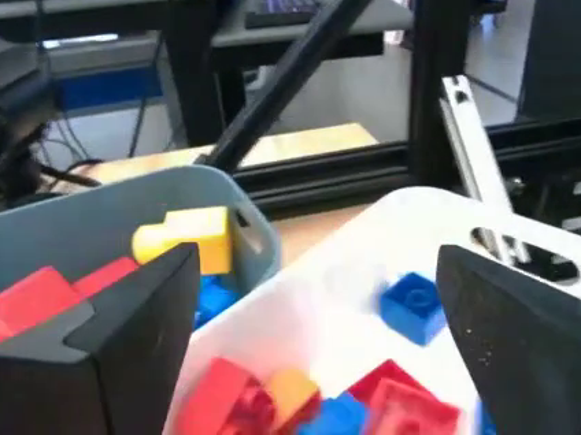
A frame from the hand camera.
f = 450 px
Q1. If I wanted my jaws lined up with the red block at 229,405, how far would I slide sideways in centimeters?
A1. left by 3.1

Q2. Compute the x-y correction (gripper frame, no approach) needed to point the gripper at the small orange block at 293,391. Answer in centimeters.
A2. left by 0.4, down by 9.8

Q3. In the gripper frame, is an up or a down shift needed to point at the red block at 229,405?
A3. down

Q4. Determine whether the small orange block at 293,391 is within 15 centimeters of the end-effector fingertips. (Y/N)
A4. Y

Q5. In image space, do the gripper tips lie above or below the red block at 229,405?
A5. above

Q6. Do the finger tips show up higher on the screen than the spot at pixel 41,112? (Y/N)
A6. N

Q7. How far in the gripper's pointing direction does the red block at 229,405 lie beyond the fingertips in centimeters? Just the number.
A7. 4.1

